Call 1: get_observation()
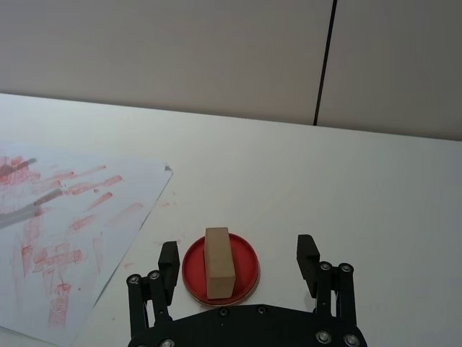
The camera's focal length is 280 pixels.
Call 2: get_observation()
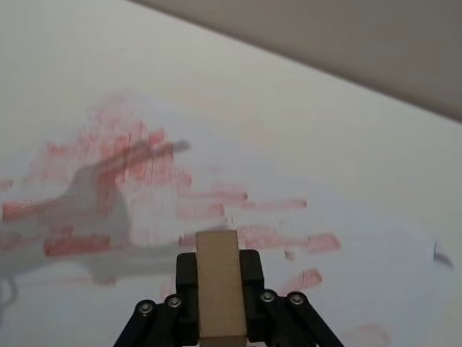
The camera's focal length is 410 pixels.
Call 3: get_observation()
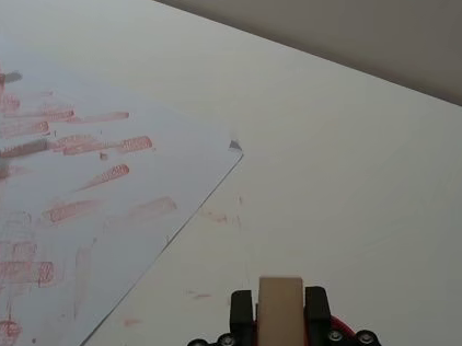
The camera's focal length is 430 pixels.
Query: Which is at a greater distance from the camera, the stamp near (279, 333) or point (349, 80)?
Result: Point (349, 80), by depth.
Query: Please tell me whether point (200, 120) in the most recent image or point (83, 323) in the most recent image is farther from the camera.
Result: My answer is point (200, 120) in the most recent image.
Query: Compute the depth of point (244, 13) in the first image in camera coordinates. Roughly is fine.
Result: That's 36 centimeters.
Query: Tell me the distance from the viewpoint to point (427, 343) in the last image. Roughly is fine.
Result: It's about 20 centimeters away.
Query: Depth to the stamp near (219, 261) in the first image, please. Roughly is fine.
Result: Roughly 21 centimeters.
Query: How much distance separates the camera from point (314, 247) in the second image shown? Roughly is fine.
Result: About 25 centimeters.
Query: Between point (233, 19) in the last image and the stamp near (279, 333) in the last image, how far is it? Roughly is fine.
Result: That's roughly 32 centimeters.
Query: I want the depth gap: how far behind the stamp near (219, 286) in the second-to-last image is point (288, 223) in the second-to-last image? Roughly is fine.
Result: 11 centimeters behind.
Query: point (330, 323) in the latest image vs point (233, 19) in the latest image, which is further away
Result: Point (233, 19) in the latest image.
